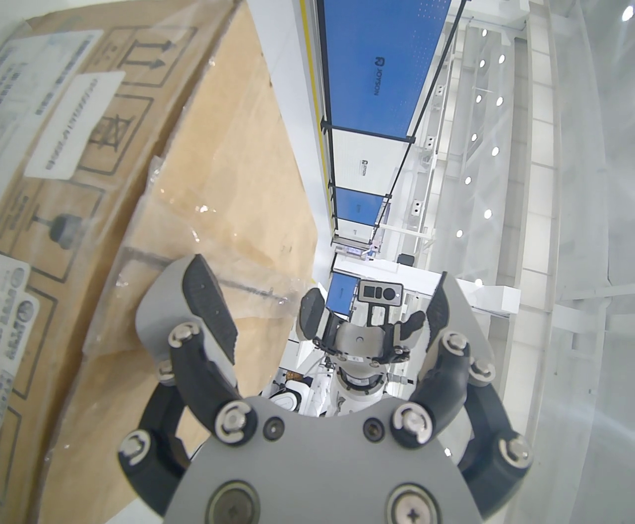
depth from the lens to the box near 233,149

About 11.8 cm.

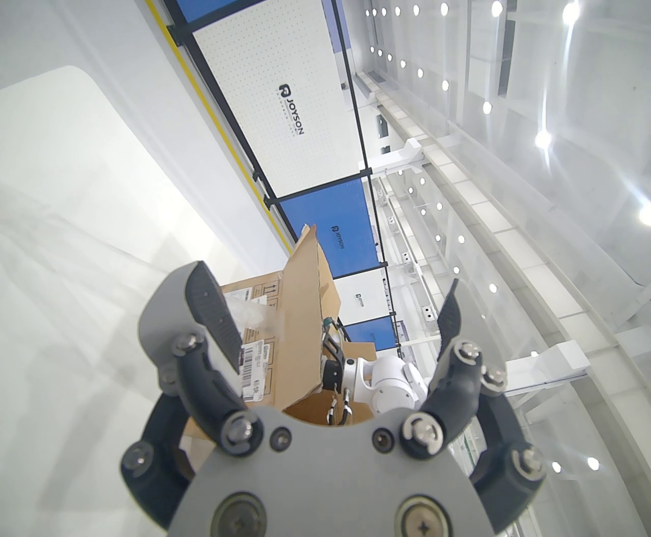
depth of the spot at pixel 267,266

About 233.8 cm.

